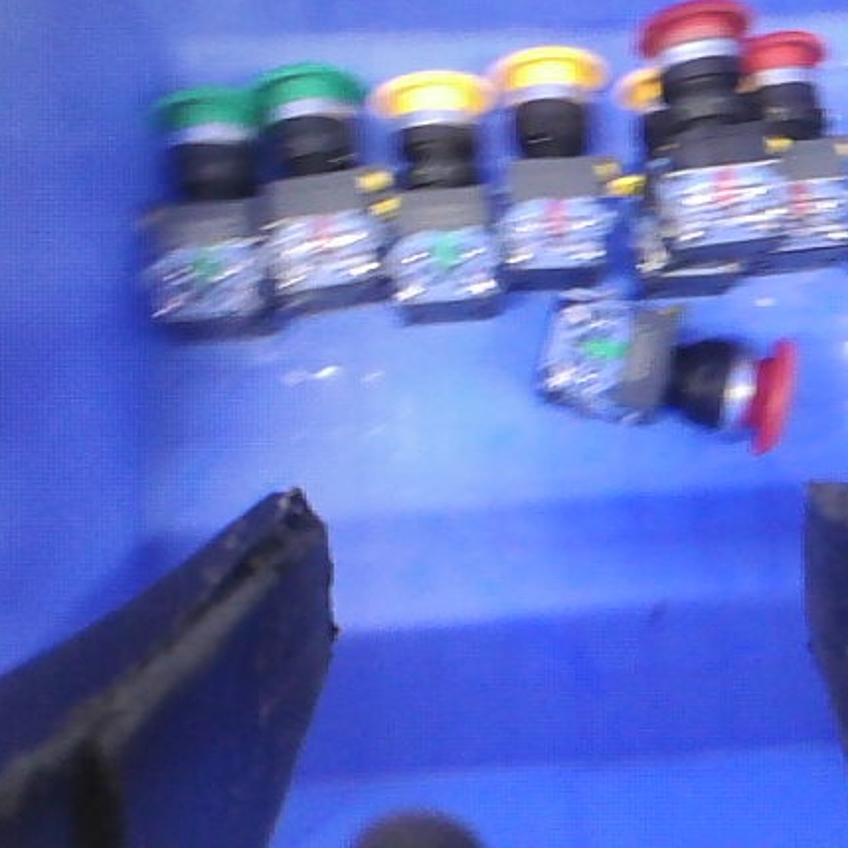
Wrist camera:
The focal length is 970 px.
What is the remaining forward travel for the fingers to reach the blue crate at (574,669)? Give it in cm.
14.4
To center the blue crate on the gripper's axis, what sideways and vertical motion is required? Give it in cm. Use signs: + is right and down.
[0.6, 12.7]
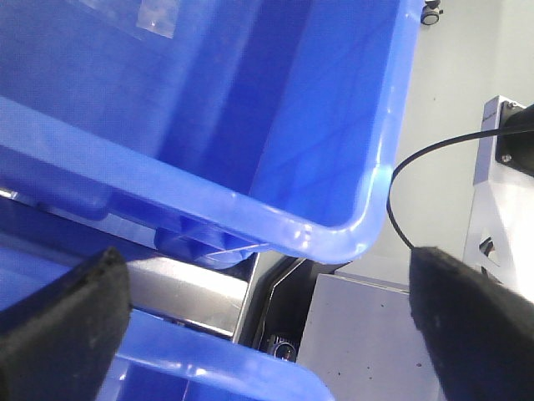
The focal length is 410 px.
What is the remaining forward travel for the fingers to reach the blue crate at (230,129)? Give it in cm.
26.2
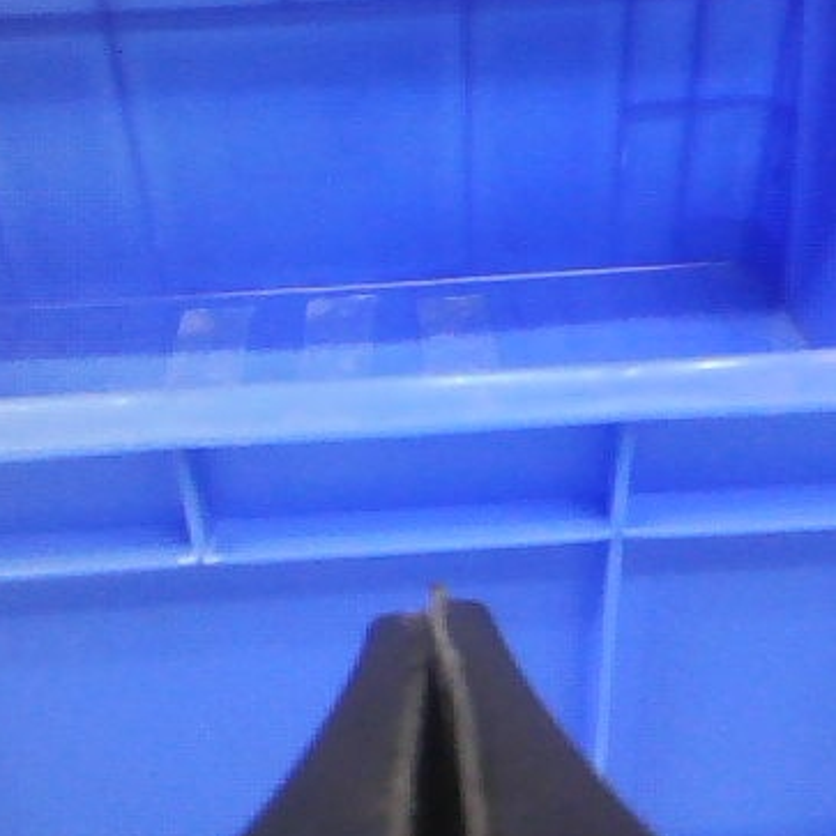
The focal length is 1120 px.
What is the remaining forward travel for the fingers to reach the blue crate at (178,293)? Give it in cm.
35.8
